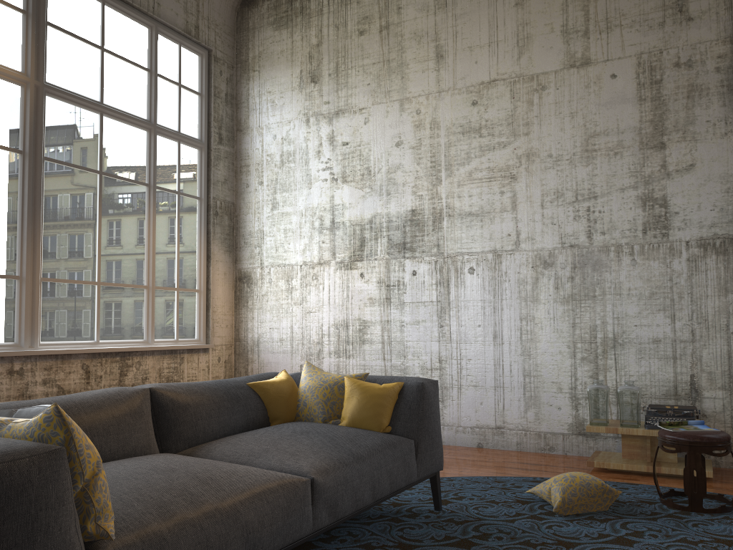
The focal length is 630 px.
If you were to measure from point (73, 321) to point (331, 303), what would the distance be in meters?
2.55

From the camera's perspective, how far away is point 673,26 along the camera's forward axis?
542 centimetres

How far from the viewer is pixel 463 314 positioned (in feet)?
20.2

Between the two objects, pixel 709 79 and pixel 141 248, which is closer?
pixel 709 79

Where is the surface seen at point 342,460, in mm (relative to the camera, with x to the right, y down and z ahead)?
(-114, 786, 3018)

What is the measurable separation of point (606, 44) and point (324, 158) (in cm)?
301

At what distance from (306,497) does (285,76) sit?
5.78 metres

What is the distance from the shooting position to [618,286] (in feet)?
18.1

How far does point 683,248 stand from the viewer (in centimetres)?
531

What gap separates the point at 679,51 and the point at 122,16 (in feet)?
16.9

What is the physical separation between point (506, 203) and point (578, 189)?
0.66 m

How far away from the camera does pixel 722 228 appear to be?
5183mm

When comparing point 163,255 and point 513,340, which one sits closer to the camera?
point 513,340

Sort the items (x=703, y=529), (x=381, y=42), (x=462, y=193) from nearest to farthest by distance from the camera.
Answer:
(x=703, y=529) → (x=462, y=193) → (x=381, y=42)

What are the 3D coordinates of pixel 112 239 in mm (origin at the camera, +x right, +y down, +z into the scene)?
(-2414, -532, 6036)

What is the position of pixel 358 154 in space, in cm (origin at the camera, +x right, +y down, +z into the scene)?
(-8, -151, 679)

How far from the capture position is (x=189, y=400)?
3.32 m

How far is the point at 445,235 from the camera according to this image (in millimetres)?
6291

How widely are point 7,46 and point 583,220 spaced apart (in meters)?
5.08

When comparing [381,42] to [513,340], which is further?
[381,42]

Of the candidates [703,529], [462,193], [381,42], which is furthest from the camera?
[381,42]

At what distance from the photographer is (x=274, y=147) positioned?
24.0ft

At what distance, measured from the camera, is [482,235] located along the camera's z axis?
612cm
